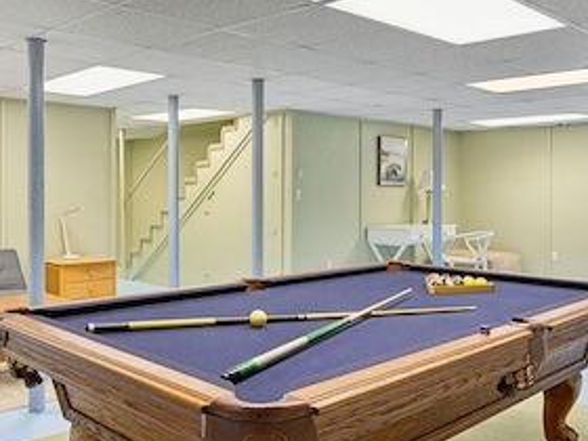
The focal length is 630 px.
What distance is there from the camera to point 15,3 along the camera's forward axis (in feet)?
9.91

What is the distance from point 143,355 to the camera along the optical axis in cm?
192

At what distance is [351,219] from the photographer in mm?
8480

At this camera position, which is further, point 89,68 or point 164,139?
point 164,139

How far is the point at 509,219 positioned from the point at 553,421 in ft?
22.3

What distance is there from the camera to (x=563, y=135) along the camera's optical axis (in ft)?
30.4

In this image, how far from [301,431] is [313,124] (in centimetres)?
665

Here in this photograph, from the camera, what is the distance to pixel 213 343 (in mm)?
2211

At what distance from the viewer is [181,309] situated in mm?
2809

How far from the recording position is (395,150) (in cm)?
921

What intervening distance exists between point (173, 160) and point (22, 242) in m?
1.83

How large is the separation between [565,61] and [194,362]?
13.0ft

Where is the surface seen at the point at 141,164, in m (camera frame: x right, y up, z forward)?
(-2.64, 0.96, 10.51)

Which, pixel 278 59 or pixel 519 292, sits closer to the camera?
pixel 519 292

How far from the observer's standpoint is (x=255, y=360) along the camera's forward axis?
189cm

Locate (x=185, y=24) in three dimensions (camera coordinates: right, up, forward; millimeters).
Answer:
(-630, 1133, 3524)

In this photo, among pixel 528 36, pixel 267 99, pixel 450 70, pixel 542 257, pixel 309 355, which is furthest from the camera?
pixel 542 257

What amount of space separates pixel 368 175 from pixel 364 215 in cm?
55

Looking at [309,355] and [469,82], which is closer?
[309,355]

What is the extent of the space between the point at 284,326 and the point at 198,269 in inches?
244

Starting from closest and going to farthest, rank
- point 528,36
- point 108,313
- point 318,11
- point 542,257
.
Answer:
point 108,313
point 318,11
point 528,36
point 542,257

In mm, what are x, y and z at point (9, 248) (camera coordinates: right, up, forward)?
(-2870, -285, 6027)

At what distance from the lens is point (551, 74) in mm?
5405
